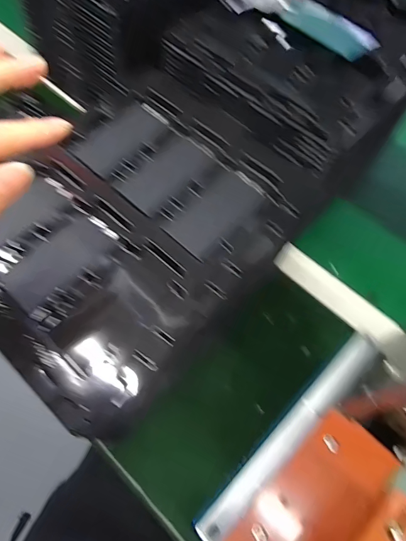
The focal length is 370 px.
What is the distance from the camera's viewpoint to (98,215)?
0.30m

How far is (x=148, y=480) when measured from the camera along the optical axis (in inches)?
14.47

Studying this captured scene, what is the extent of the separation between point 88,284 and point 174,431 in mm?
205

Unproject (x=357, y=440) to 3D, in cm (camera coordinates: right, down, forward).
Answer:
(12.1, 13.5, 29.7)

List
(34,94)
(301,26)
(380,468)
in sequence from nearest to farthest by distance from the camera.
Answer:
(380,468)
(301,26)
(34,94)

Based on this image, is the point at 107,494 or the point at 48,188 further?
the point at 107,494

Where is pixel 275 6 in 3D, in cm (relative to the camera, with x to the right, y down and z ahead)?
(7.8, -29.2, 41.5)

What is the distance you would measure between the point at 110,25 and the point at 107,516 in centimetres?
59.0

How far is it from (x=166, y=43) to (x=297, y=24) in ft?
0.47

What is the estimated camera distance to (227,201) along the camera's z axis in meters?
0.31

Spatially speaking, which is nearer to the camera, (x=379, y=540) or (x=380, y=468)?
(x=379, y=540)

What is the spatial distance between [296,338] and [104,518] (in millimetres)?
327

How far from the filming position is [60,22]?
46.0 cm

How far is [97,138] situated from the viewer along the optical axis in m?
0.33

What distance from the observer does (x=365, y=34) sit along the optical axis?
400 mm

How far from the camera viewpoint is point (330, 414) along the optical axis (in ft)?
1.03

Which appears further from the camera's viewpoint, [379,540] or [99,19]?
[99,19]

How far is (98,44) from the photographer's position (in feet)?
1.44

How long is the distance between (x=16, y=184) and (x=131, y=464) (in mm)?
308

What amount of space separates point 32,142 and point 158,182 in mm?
145

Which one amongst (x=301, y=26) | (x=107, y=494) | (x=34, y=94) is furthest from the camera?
(x=34, y=94)

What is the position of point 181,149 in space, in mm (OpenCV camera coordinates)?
(-21, -111, 336)

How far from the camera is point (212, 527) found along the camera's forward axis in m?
0.30
